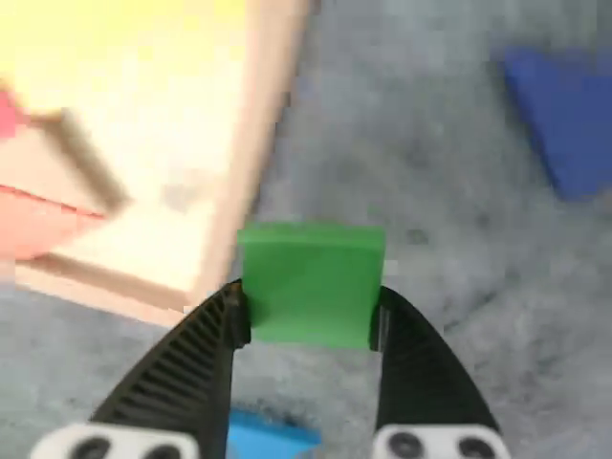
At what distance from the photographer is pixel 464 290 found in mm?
158

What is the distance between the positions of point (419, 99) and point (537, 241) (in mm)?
65

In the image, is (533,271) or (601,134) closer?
(601,134)

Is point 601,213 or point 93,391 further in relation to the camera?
point 93,391

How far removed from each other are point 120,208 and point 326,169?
7.0cm

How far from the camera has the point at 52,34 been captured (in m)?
0.12

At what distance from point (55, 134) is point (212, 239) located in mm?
56

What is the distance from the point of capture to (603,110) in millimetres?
121

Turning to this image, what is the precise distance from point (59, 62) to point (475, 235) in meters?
0.14

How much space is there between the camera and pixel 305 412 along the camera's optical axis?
19.0 centimetres

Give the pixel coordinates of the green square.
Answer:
(311, 281)

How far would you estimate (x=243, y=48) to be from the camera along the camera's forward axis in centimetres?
11.8

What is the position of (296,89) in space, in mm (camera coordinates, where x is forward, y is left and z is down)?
(128, 1, -40)

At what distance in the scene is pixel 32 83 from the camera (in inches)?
4.85

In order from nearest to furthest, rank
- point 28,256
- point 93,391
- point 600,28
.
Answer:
point 600,28
point 28,256
point 93,391

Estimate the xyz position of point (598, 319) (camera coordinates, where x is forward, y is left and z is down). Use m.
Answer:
(0.161, -0.110, 0.035)

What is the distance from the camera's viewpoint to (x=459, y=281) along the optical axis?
156mm

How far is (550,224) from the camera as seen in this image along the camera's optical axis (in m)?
0.14
